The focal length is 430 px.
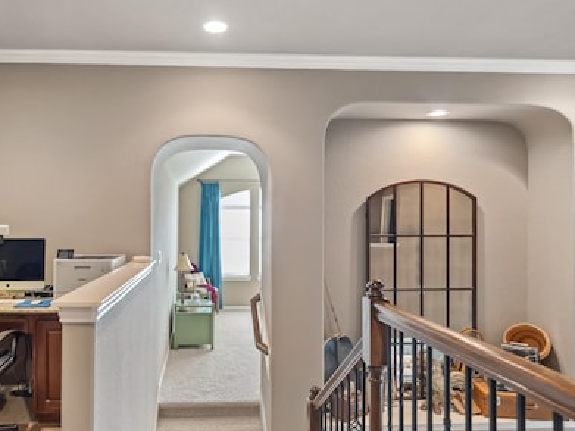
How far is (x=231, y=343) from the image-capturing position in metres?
5.27

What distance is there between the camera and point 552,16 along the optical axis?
115 inches

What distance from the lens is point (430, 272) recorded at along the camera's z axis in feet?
14.1

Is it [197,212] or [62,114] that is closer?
[62,114]

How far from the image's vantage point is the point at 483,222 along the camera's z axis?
4.36 metres

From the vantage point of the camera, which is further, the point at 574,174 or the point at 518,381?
the point at 574,174

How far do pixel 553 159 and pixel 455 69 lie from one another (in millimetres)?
1218

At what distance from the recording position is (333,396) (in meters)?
2.13

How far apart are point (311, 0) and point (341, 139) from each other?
5.85 ft

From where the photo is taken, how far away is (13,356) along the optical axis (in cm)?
234

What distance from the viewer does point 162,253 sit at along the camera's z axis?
4.01 metres

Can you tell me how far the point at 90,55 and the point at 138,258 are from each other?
152 centimetres

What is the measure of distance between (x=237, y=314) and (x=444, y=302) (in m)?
3.71

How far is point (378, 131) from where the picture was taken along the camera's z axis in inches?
166

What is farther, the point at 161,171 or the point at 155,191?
the point at 161,171

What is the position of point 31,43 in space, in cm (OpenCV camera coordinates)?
(-177, -119, 275)

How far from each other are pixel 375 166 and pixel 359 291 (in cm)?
118

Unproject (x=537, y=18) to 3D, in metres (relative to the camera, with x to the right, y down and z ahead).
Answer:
(1.46, -1.18, 2.93)

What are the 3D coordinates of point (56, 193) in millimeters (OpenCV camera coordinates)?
(-1718, -166, 2947)

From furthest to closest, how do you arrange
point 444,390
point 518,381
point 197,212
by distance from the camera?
point 197,212, point 444,390, point 518,381

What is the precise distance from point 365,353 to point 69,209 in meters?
2.42

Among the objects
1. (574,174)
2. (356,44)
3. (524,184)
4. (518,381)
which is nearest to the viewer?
(518,381)

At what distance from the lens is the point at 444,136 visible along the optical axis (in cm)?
433
